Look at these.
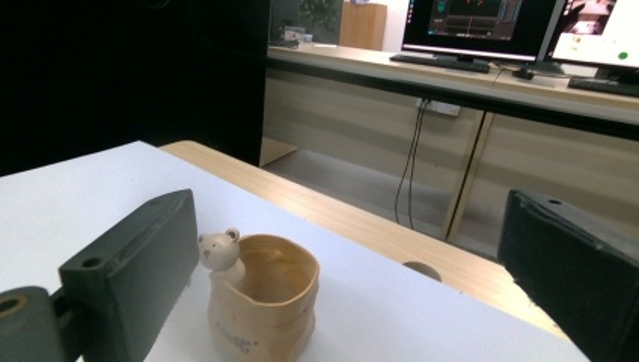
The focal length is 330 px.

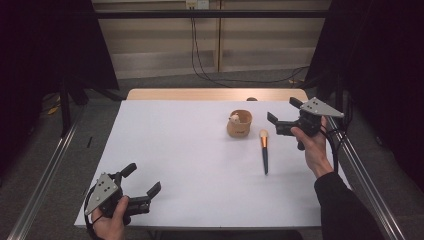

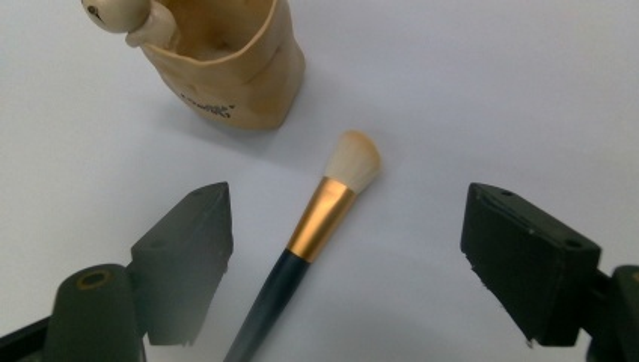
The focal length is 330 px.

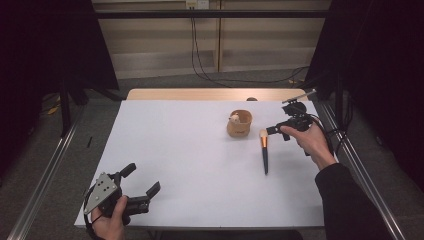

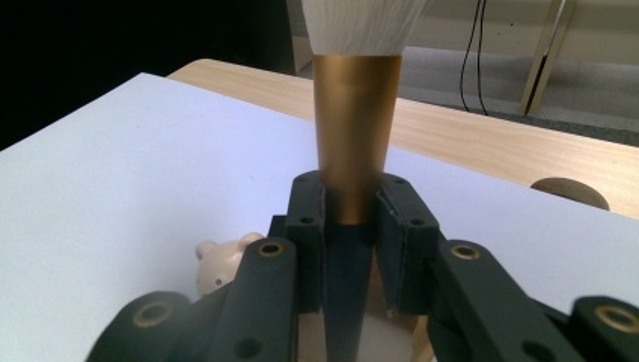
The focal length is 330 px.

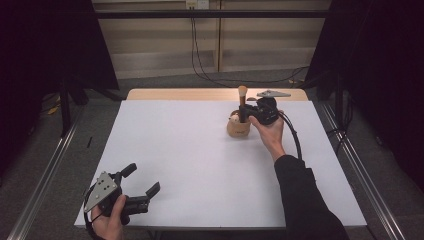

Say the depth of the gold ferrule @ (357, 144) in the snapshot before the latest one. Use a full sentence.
Relative to the camera, the gold ferrule @ (357, 144) in the snapshot before the latest one sits at a depth of 0.081 meters.

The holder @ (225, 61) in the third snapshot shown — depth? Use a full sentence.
From where the picture was taken, the holder @ (225, 61) in the third snapshot shown is about 0.144 meters away.

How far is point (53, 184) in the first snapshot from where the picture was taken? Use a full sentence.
Point (53, 184) in the first snapshot has a depth from the camera of 0.452 meters.

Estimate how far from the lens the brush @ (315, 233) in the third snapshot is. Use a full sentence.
The photo places the brush @ (315, 233) in the third snapshot at a depth of 0.180 meters.

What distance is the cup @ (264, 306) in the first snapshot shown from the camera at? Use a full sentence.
The cup @ (264, 306) in the first snapshot shown has a depth from the camera of 0.207 meters.

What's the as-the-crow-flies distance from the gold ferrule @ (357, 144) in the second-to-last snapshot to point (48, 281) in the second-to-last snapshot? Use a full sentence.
Measured in 3D, the distance from the gold ferrule @ (357, 144) in the second-to-last snapshot to point (48, 281) in the second-to-last snapshot is 0.272 meters.

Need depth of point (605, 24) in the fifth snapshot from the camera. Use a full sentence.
Looking through the camera, point (605, 24) in the fifth snapshot is about 1.028 meters away.

